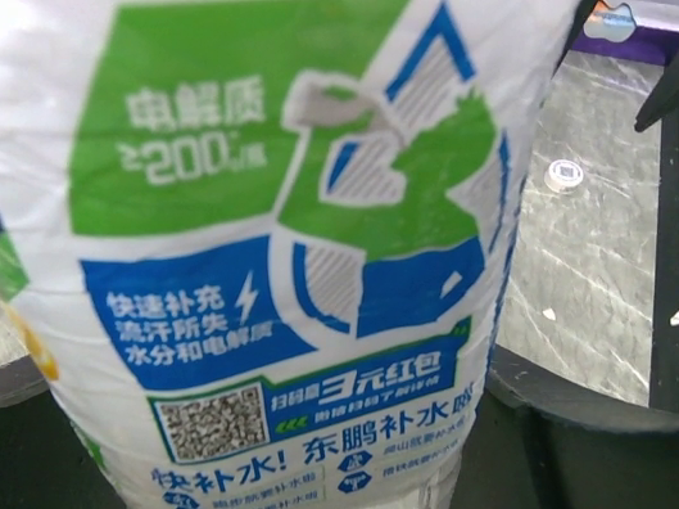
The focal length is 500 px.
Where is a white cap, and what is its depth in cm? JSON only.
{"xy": [565, 174], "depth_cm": 43.9}
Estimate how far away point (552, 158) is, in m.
0.463
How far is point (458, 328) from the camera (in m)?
0.066
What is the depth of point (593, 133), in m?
0.479
